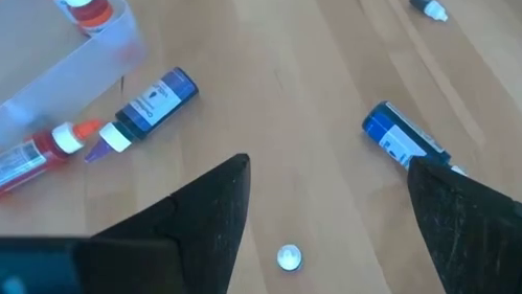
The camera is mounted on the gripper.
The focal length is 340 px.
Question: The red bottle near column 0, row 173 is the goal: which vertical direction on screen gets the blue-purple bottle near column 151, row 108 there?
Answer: down

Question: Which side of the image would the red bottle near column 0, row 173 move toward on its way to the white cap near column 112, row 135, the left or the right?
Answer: right

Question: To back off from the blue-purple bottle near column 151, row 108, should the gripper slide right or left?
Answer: right

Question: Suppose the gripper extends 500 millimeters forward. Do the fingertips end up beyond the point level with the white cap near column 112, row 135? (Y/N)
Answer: Y

